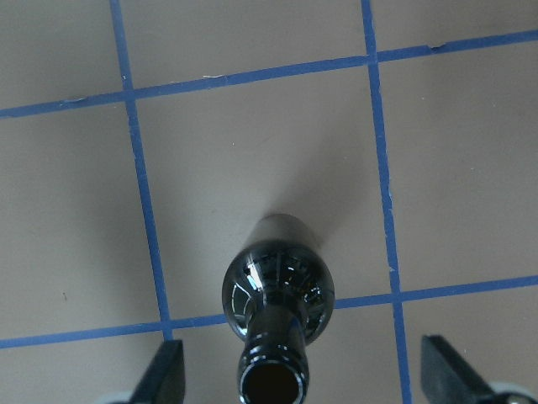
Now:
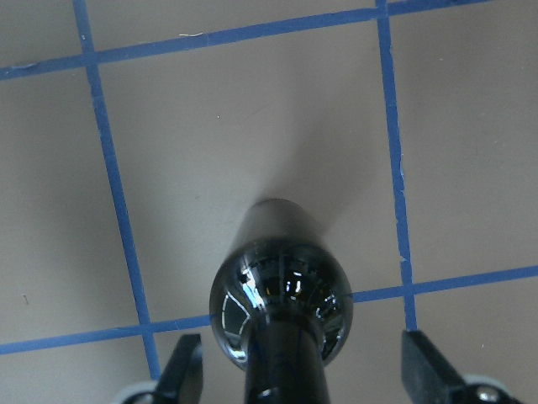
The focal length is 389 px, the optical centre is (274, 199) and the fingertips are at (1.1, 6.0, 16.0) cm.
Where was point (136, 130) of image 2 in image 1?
[164, 154]
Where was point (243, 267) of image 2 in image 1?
[248, 262]
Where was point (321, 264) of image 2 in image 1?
[311, 263]
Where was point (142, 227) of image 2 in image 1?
[166, 236]
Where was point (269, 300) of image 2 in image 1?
[267, 283]
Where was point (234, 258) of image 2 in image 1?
[241, 256]
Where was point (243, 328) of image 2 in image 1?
[246, 308]
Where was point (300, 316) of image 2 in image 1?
[291, 296]
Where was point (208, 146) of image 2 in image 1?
[224, 168]
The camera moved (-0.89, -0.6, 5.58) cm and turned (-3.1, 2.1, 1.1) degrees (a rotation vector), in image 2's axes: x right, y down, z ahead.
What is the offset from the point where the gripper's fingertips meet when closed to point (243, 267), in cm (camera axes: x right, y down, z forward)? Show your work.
Match in image 1: (248, 262)
Lens distortion: small
Corrected for the turn = (248, 262) rotated by (3.1, -2.1, -1.1) degrees = (235, 241)
Disparity in y = 241 − 267 = -26 px
Pixels from centre = 241 − 199 = 42 px
Depth = (focal length × move down − pixels from centre × move ahead) ÷ disparity = (389 × (-0.6) − 42 × 5.58) ÷ (-26) = (-233.4 − 234.36) ÷ (-26) = -467.76 ÷ (-26) = 18.0 cm
Right of the camera = (x − centre x) × depth ÷ focal length = (243 − 274) × 18.0 ÷ 389 = -1.4 cm
Down from the camera = (y − centre y) × depth ÷ focal length = (267 − 199) × 18.0 ÷ 389 = 3.1 cm
Offset = (right, down, depth) − fingertips = (-1.4, 3.1, 18.0) − (1.1, 6.0, 16.0) = (-2.5, -2.9, 2.0) cm
Would closing now pinch that exact spot? no
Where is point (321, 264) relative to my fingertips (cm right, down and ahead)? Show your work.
Match in image 1: (311, 263)
Lens distortion: small
Corrected for the turn = (311, 263) rotated by (3.1, -2.1, -1.1) degrees = (297, 241)
Disparity in x = 297 − 321 = -24 px
Pixels from centre = 297 − 274 = 23 px
Depth = (focal length × move right − pixels from centre × move ahead) ÷ disparity = (389 × (-0.89) − 23 × 5.58) ÷ (-24) = (-346.21 − 128.34) ÷ (-24) = -474.55 ÷ (-24) = 19.8 cm
Right of the camera = (x − centre x) × depth ÷ focal length = (321 − 274) × 19.8 ÷ 389 = 2.4 cm
Down from the camera = (y − centre y) × depth ÷ focal length = (264 − 199) × 19.8 ÷ 389 = 3.3 cm
Offset = (right, down, depth) − fingertips = (2.4, 3.3, 19.8) − (1.1, 6.0, 16.0) = (1.3, -2.7, 3.8) cm
Would closing now pinch that exact spot? no
